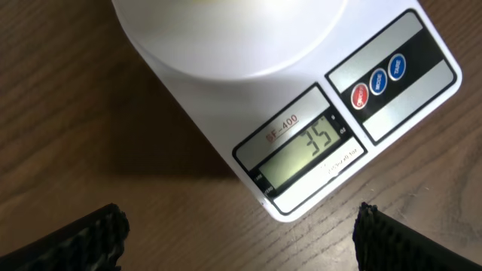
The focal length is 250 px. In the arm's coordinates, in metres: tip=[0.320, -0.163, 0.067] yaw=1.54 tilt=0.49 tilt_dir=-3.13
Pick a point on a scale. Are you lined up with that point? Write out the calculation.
Scale: pixel (303, 79)
Spot straight below the gripper: (243, 187)
Gap right in the picture ≈ 0.036 m
Gap up in the picture ≈ 0.069 m
Picture right, in the arm's axes = (cos(yaw), sin(yaw)) = (cos(1.54), sin(1.54)) = (0.031, 1.000)
Picture up, in the arm's axes = (-sin(yaw), cos(yaw)) = (-1.000, 0.031)
Move = gap right × picture right + gap up × picture up = 0.036 × (0.031, 1.000) + 0.069 × (-1.000, 0.031) = (-0.068, 0.038) m
Target = tip + move = (0.320, -0.163) + (-0.068, 0.038) = (0.252, -0.125) m
Length of the move = √((-0.068)² + 0.038²) = 0.078 m
Lined up (within 0.02 m)? 0.078 ≥ 0.02, so no
